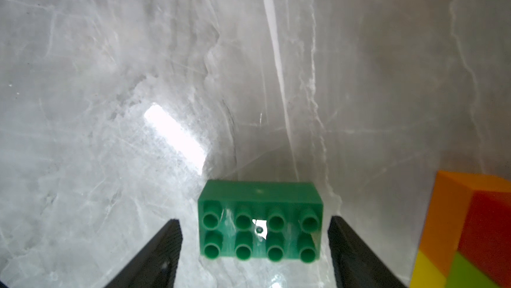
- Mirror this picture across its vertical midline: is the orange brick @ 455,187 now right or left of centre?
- Left.
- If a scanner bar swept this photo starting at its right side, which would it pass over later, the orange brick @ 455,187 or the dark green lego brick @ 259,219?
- The dark green lego brick.
